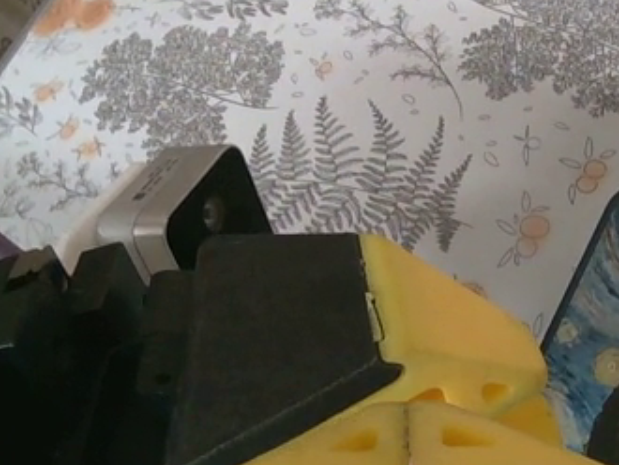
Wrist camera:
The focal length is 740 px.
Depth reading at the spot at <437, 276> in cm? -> 13.5
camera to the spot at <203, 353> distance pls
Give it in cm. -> 12.2
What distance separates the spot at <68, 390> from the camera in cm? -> 13.0
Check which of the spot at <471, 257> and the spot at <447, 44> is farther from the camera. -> spot at <447, 44>
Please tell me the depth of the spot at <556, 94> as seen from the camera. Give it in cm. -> 33.3
